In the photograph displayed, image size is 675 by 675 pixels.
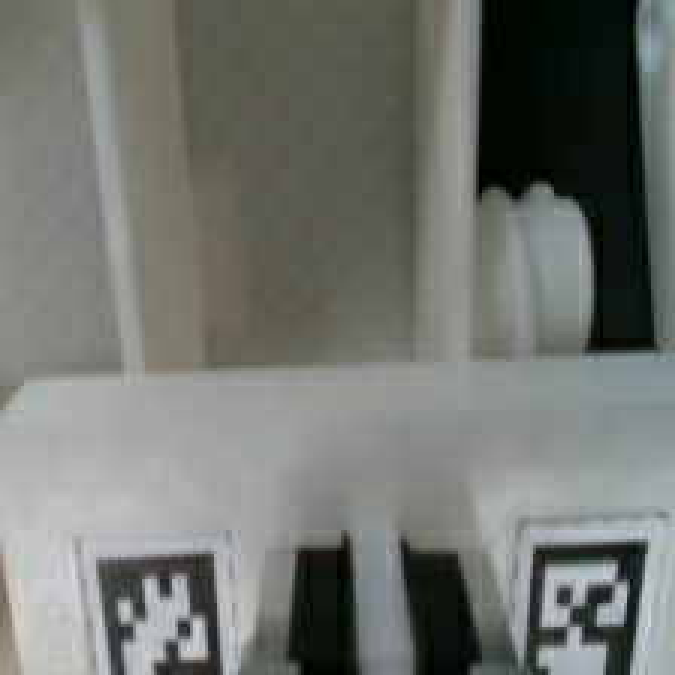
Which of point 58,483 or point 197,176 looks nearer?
point 58,483

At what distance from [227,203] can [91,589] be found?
66mm

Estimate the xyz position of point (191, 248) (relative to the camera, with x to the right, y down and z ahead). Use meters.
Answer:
(-0.039, -0.012, 0.123)

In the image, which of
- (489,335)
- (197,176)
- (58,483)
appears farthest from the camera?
(197,176)

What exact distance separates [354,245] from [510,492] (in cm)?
6.6

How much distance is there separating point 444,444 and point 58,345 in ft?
0.364

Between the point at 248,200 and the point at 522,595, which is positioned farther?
the point at 248,200

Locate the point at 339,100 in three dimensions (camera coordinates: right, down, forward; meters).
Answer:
(-0.001, -0.033, 0.120)

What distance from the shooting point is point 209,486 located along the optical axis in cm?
7.1

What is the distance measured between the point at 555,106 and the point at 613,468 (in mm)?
69

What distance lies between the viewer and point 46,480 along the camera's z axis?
2.73 inches

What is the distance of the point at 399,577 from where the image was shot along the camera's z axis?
6.9 centimetres

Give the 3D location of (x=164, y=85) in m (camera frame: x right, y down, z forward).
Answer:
(-0.040, -0.031, 0.108)

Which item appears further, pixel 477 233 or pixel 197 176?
pixel 197 176

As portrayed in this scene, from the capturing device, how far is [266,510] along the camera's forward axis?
0.072m

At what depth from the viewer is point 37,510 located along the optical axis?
0.070 metres

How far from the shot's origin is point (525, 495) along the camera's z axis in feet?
0.236

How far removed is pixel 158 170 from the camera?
102 millimetres

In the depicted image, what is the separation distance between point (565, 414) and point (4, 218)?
13.4 cm

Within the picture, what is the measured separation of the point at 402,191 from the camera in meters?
0.125

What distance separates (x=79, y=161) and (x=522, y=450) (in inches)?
4.41

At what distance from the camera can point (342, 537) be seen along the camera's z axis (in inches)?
2.87

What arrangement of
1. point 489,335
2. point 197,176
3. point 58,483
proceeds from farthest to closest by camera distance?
point 197,176 > point 489,335 > point 58,483
